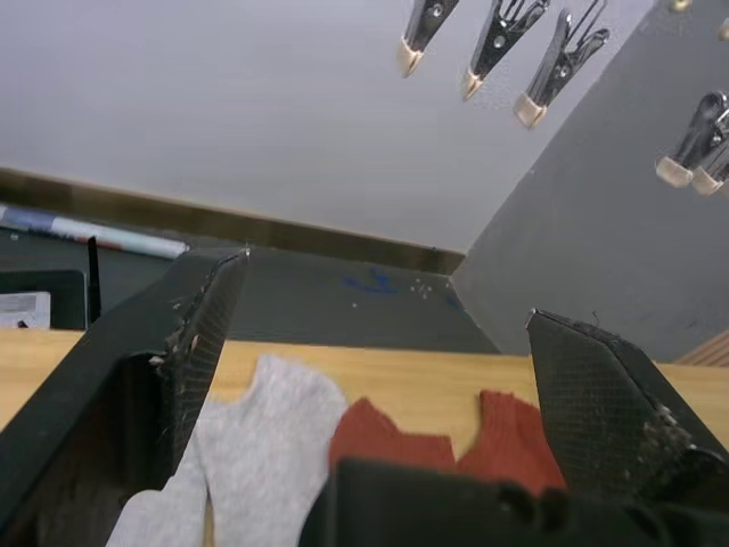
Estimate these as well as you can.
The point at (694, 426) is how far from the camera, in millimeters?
62

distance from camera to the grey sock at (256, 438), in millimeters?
270

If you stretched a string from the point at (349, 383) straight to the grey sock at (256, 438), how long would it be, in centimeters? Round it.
7

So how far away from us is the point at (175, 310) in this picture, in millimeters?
66

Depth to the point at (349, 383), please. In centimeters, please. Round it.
31

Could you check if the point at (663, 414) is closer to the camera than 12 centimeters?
yes

